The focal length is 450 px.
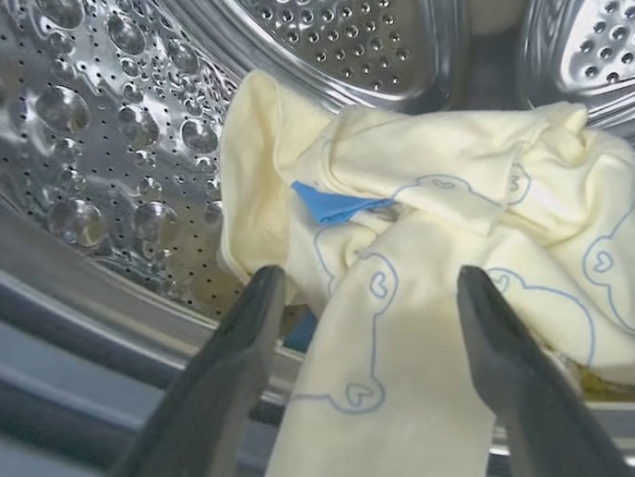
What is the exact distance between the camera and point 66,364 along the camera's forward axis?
0.142 m

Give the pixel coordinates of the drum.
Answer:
(10, 74)

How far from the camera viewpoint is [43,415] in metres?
0.131

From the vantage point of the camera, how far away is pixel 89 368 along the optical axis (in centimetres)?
14.5

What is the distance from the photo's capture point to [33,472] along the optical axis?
0.121 metres

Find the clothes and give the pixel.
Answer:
(481, 196)

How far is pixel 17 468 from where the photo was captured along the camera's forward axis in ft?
0.391

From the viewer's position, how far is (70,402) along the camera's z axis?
13.6 centimetres

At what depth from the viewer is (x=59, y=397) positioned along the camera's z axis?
136 mm

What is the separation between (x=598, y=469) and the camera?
58 mm
